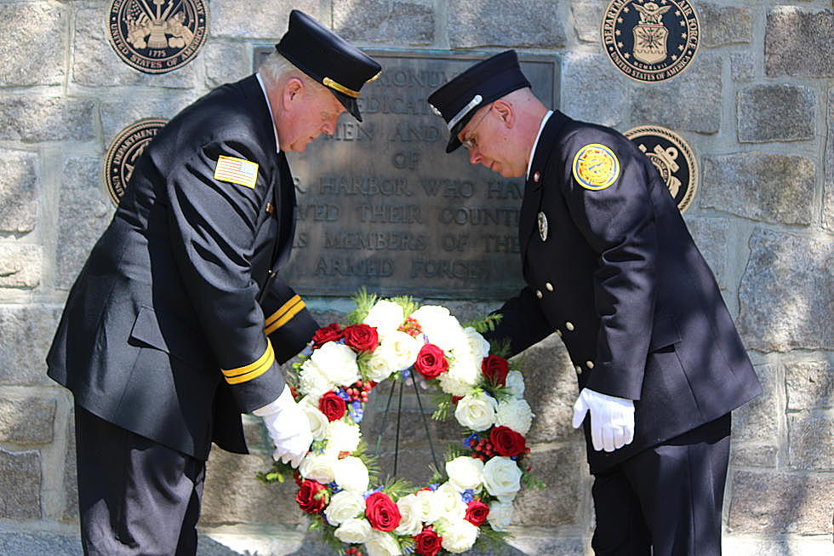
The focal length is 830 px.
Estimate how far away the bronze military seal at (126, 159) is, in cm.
358.0
